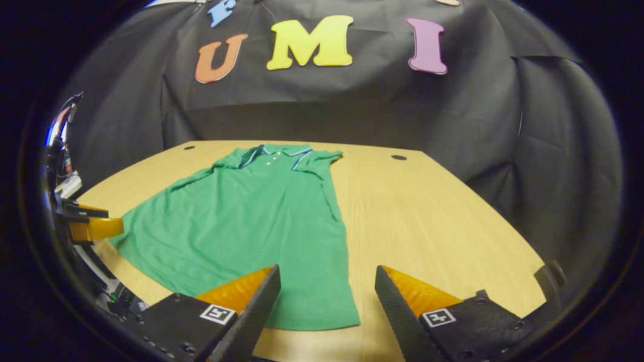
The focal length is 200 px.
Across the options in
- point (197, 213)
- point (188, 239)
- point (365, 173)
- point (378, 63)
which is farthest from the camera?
point (378, 63)

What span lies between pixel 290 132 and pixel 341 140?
0.684 feet

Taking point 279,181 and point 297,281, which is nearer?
point 297,281

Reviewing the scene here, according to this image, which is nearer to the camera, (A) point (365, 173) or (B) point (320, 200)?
(B) point (320, 200)

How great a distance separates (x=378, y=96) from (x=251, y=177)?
1.731 feet

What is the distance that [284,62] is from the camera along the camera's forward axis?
0.63 m

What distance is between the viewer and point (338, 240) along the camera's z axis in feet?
0.81

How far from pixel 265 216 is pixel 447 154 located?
27.16 inches

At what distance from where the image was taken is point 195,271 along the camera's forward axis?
178mm

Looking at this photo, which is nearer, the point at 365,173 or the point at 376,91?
the point at 365,173

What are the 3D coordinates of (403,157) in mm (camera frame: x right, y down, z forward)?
(267, -87, 593)

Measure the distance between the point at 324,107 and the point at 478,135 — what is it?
61.7 cm

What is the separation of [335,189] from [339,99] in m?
0.44

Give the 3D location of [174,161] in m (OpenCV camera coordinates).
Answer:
(-0.544, -0.084, 0.558)

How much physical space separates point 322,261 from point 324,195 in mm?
168

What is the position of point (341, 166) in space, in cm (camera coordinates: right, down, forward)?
(5.0, -4.4, 51.1)

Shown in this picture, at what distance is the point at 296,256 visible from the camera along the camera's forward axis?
0.728ft

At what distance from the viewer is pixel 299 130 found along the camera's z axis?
745mm

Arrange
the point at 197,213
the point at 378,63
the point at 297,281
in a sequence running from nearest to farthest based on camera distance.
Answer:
the point at 297,281 < the point at 197,213 < the point at 378,63

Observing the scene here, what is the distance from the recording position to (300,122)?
72.7 centimetres

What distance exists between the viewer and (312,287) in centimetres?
17.6

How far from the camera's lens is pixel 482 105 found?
493mm

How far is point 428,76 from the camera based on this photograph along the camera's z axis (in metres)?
0.52
